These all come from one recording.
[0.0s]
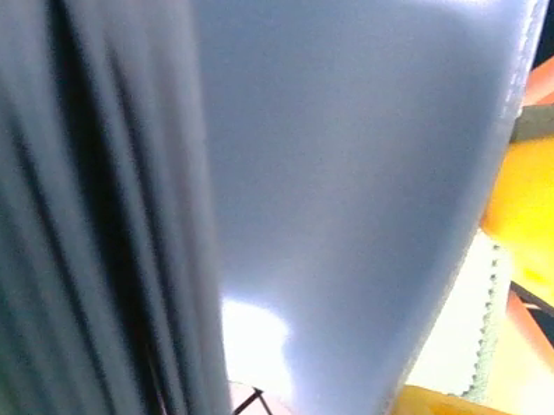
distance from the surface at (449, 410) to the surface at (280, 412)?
about 13.7 inches
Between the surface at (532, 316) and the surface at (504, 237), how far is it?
about 24.4 inches
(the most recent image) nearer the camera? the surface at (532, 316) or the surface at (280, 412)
the surface at (280, 412)
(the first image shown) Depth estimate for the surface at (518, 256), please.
about 4.1 inches
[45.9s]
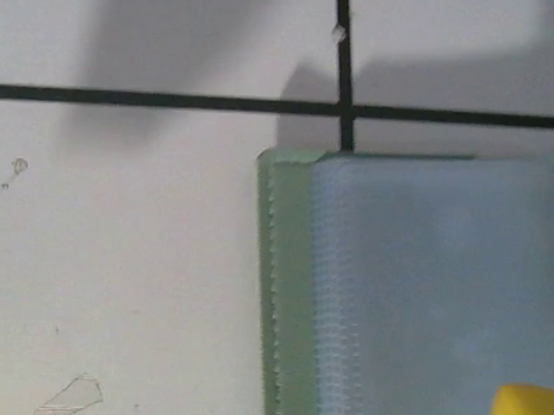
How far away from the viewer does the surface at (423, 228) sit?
about 5.2 inches
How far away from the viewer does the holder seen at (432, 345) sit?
about 5.0 inches
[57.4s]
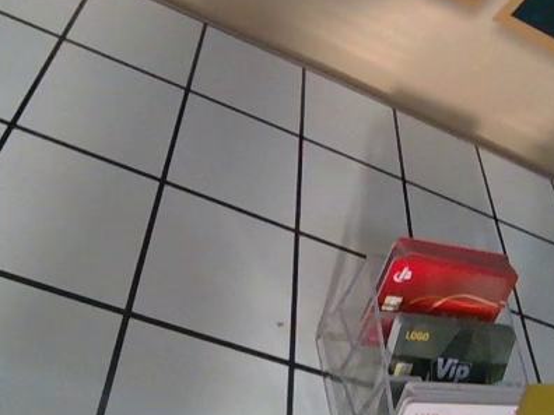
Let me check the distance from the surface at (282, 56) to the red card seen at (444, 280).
about 11.2 inches
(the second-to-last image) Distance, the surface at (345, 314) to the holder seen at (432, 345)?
about 0.8 inches
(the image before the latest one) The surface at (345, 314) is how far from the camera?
about 4.9 inches
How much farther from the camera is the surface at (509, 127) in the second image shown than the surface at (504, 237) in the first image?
2.1 inches
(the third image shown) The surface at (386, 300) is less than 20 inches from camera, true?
yes
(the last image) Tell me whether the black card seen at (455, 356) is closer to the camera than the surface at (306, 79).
yes
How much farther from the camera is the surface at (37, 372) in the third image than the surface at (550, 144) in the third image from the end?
6.2 inches
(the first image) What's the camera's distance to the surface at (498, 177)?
about 3.9 inches
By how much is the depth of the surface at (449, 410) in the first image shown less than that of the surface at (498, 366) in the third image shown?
9.9 inches
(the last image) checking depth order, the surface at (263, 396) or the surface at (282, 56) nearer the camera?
the surface at (263, 396)
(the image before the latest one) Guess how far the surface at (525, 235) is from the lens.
about 5.3 inches
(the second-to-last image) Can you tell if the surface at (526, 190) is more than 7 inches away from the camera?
no
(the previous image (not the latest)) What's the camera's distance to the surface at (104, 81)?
about 5.2 inches
